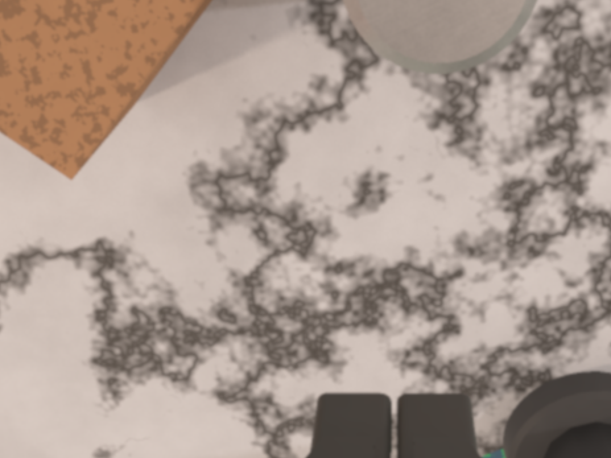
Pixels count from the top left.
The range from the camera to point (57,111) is 272 mm.
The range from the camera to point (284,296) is 402 mm.
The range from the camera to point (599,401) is 395 mm.
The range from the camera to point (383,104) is 354 mm.
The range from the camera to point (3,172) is 381 mm.
